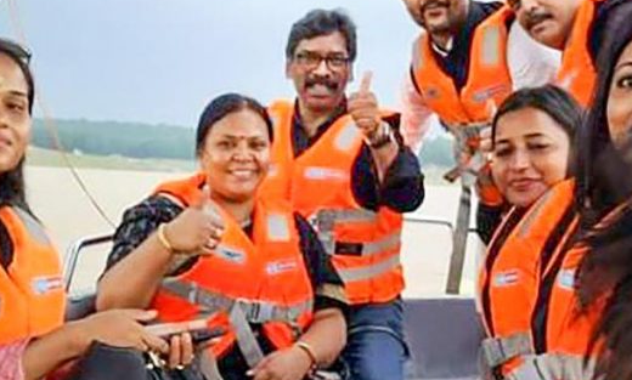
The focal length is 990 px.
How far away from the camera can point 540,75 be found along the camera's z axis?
2.89m

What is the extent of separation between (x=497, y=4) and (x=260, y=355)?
1517 mm

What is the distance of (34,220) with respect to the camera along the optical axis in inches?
69.0

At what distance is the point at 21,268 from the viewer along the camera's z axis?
1.63 meters

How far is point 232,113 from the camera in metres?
2.29

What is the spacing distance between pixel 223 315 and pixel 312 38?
941 mm

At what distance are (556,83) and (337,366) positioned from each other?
903 mm

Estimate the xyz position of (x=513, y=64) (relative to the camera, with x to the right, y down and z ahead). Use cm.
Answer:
(58, -37, 294)

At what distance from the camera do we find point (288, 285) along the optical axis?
7.77ft

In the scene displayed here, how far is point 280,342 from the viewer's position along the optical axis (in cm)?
232

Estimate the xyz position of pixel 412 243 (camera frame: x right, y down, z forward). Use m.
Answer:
(0.47, 0.26, 4.83)

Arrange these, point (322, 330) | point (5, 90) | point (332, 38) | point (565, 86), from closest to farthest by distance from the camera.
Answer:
point (5, 90) → point (565, 86) → point (322, 330) → point (332, 38)

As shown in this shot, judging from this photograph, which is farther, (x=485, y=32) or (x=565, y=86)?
(x=485, y=32)

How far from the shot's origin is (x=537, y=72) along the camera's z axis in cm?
288

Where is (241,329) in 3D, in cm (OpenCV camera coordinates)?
(-17, 32, 223)

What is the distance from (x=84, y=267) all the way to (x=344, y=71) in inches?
51.0

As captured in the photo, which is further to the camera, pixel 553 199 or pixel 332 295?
pixel 332 295

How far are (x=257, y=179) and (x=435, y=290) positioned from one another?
2.23 m

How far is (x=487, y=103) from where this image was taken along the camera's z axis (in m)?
3.05

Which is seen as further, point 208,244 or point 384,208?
point 384,208

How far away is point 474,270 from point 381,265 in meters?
0.95

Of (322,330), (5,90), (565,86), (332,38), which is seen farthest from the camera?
(332,38)

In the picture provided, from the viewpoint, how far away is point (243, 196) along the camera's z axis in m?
2.38
